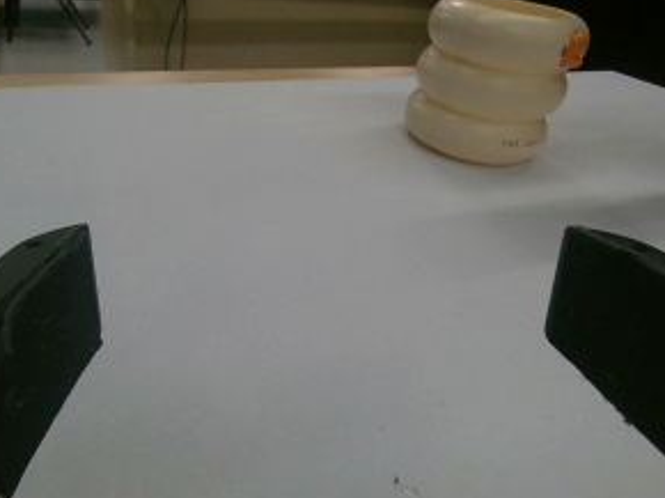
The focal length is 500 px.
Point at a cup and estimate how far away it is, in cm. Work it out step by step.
Position in the image: (491, 76)
Edge pixels: (418, 60), (562, 98)
Apparent size = sqrt((562 - 418)**2 + (98 - 60)**2) = 149 px
True size ~ 9.8 cm
Distance from the camera = focal length * true size / apparent size = 500 * 9.8 / 149 = 32.9 cm
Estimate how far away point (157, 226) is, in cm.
24.8
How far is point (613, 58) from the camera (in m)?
1.230
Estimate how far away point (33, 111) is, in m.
0.350
